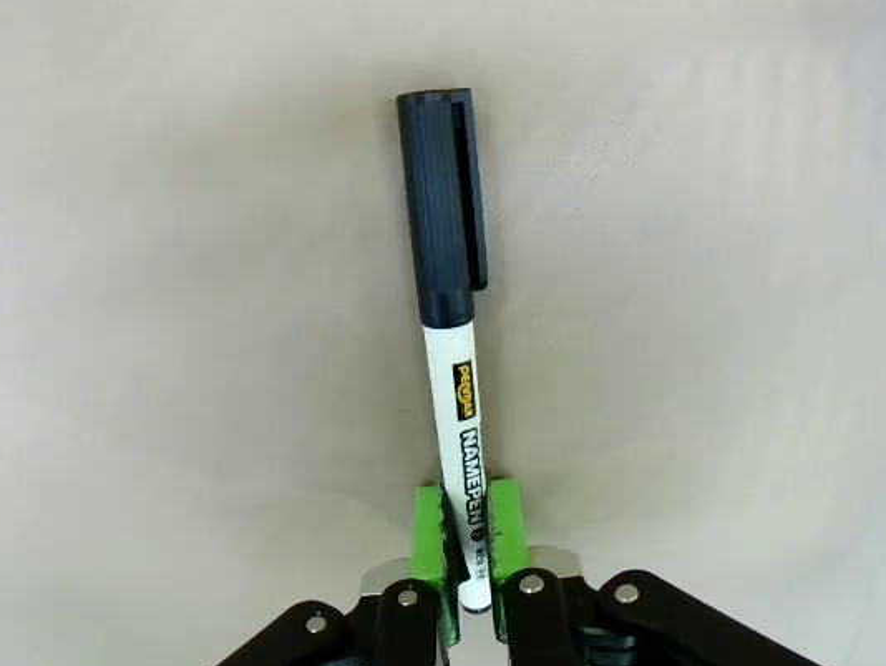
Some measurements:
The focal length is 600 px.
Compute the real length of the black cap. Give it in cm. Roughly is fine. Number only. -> 5
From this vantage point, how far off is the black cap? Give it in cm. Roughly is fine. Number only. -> 11
